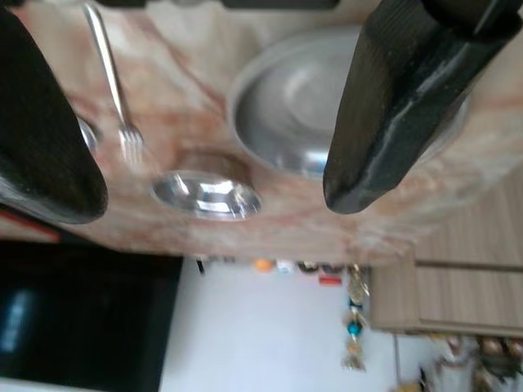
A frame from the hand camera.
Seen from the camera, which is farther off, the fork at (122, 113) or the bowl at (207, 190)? the bowl
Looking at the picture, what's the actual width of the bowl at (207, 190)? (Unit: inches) ~4.7 inches
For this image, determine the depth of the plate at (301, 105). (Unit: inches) ~11.3 inches
